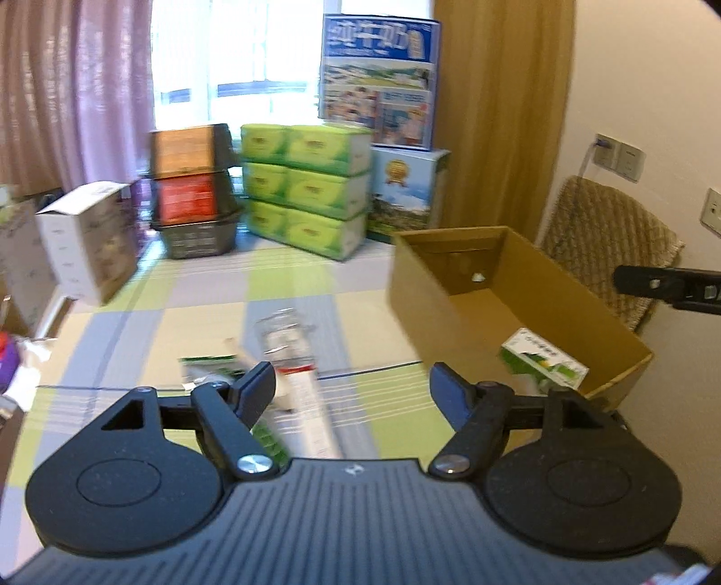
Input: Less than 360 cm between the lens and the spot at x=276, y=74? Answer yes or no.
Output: Yes.
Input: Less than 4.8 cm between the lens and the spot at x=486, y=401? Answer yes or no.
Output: No.
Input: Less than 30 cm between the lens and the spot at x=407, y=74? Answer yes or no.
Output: No.
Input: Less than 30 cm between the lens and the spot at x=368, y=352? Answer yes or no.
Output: No.
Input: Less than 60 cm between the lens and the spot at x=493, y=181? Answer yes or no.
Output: No.
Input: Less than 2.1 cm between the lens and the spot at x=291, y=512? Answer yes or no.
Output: No.
